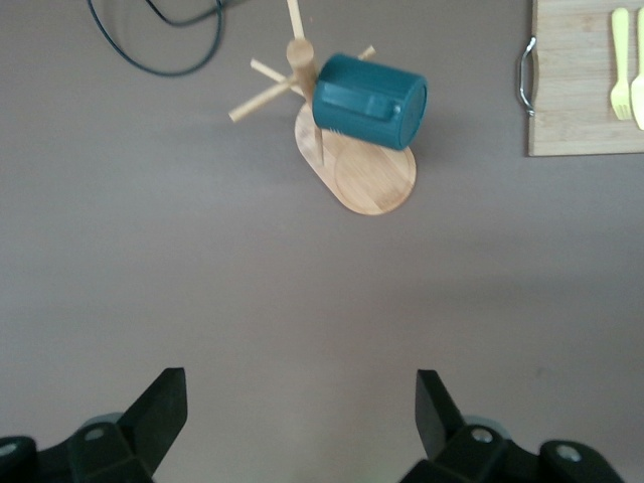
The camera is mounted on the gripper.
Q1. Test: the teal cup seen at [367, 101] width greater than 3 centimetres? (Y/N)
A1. Y

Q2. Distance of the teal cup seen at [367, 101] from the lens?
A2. 14.5 inches

